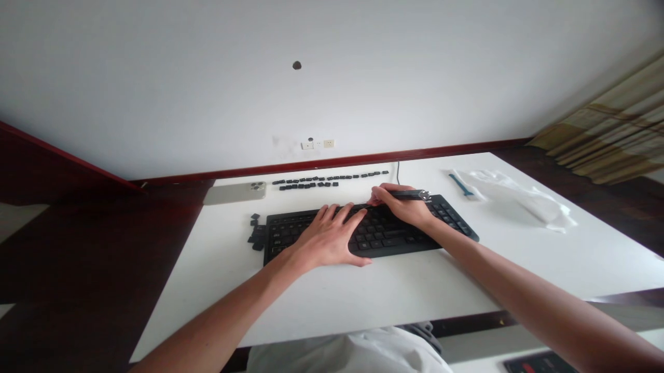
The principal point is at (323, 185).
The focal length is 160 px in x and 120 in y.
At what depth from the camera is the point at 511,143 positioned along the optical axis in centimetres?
166.0

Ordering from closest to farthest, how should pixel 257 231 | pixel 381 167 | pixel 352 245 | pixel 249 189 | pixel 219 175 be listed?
pixel 352 245
pixel 257 231
pixel 249 189
pixel 381 167
pixel 219 175

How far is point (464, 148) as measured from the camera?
1659mm

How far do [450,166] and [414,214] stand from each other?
33.1 centimetres

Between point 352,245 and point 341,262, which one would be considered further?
point 352,245

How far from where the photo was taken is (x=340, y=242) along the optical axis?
0.281 m

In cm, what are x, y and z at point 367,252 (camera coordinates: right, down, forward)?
(8.4, 17.0, 30.7)

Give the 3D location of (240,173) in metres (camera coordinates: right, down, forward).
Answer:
(-0.772, -0.155, 1.489)

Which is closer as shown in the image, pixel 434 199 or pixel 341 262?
pixel 341 262

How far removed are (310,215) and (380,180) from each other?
240 mm

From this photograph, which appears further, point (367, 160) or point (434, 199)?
point (367, 160)

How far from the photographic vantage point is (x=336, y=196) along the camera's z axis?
423 millimetres

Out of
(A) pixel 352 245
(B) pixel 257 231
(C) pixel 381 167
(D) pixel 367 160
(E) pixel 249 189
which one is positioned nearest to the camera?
(A) pixel 352 245

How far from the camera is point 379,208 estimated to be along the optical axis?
1.236 feet

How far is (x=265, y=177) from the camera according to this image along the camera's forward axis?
48.3 cm

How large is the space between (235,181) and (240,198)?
3.22 inches

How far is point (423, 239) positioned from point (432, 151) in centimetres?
161.2

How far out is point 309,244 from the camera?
27.0cm

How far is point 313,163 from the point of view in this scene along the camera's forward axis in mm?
1275

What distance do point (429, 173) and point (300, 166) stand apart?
0.982 meters

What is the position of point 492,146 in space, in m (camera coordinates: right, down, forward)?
(1.768, -0.545, 1.669)

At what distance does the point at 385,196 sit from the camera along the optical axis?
1.003 ft

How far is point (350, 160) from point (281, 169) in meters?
0.583
